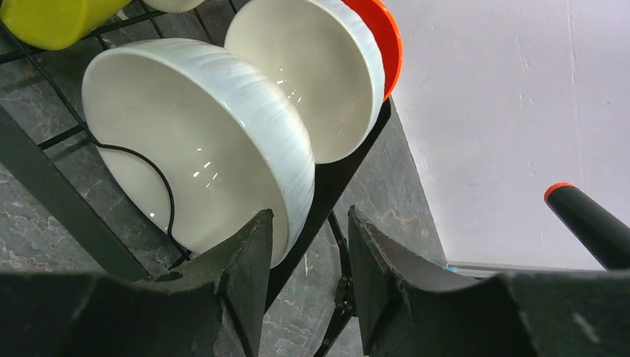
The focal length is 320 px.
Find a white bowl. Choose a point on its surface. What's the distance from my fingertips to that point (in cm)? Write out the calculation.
Where the fingertips would meet: pixel (310, 215), depth ≈ 15.0 cm
White bowl: pixel (182, 104), depth ≈ 15.3 cm
Forward = object depth − fingertip depth = 15.3 − 15.0 = 0.3 cm
Right of the fingertips ≈ -6.1 cm
Down from the fingertips ≈ -5.3 cm
Straight-line distance = √(forward² + right² + down²) = √(0.3² + (-6.1)² + (-5.3)²) = 8.1 cm
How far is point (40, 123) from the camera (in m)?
0.163
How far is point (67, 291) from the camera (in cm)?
3.3
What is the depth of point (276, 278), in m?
0.204
